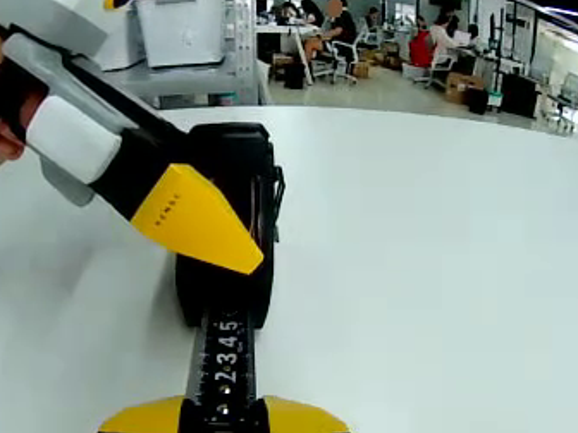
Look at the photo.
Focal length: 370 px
Input: How much distance separates the camera from the blade seen at (226,353)?
Output: ~131 millimetres
Input: How much distance separates the camera from pixel (104,378)?
Output: ~138 millimetres
Input: How much distance separates the camera from pixel (381,184)?
Output: ~324 millimetres
Input: How much distance separates the camera from pixel (153,4)?
Output: ~962 millimetres
Input: How much distance separates the camera from pixel (162,237)?
Output: ~134 millimetres
Input: How much distance separates the camera from pixel (200,90)?
Output: ~950 millimetres
Input: Checking: how far is pixel (195,59) from my camera right now?
Output: ~1072 millimetres
